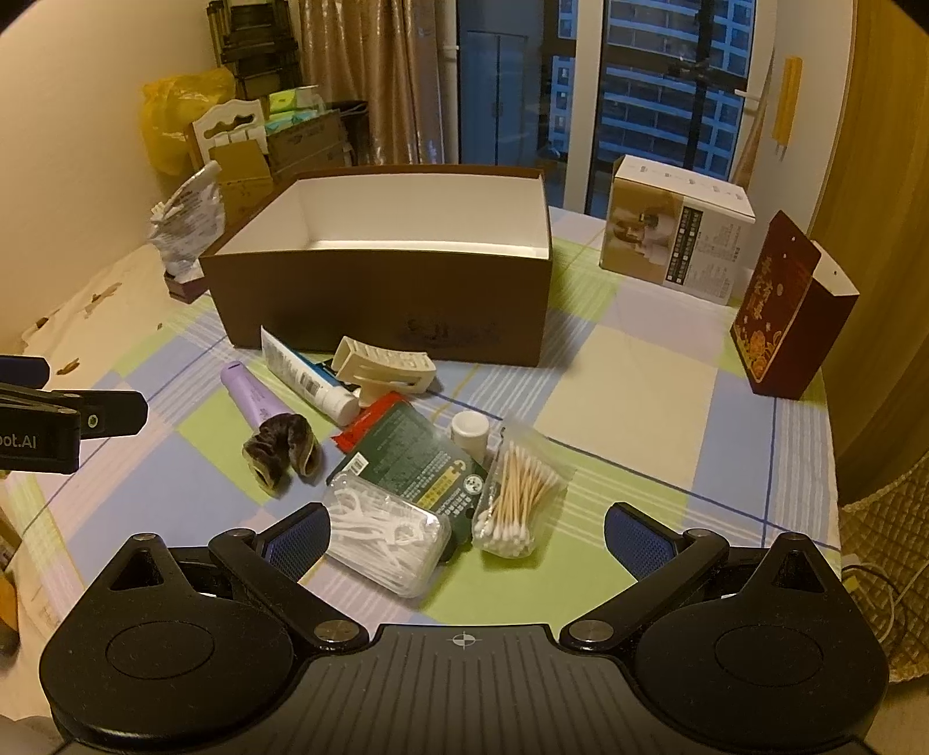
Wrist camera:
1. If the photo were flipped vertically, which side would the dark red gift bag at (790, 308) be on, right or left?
right
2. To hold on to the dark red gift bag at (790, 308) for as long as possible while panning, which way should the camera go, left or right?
right
